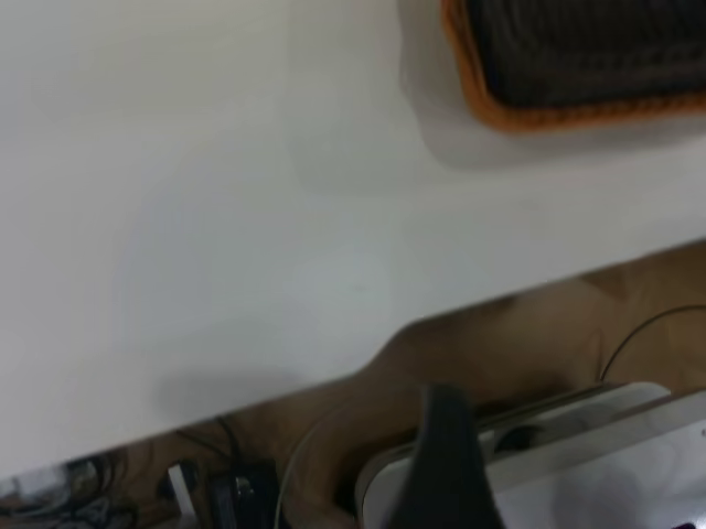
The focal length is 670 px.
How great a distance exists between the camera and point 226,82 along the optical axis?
503 mm

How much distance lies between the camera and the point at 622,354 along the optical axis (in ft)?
4.93

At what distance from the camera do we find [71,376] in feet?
1.52

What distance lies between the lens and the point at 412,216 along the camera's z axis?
1.667 feet

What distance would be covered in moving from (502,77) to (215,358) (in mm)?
267

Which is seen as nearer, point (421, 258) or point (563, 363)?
point (421, 258)

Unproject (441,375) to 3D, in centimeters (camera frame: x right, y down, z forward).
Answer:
(17.0, 21.6, 141.6)

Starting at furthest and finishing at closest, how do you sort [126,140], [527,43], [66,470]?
[66,470]
[126,140]
[527,43]

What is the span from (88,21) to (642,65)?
37.9 cm

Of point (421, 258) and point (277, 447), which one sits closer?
point (421, 258)

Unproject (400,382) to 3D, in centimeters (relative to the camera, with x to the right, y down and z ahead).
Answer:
(8.4, 23.0, 140.1)

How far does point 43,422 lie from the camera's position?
458 mm

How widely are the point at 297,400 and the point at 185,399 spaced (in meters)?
0.91

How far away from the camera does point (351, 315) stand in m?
0.49

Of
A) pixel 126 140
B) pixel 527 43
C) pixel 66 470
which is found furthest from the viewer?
pixel 66 470

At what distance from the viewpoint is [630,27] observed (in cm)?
40.1

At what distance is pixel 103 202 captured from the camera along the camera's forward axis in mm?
481

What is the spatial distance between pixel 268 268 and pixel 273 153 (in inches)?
3.38

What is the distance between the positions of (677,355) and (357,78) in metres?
1.28

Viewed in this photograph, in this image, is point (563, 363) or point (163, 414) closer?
point (163, 414)

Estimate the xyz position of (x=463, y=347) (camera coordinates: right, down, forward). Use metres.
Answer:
(0.218, 0.159, 1.428)

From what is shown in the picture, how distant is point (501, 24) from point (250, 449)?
111.4 cm

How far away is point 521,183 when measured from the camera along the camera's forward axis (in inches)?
20.59
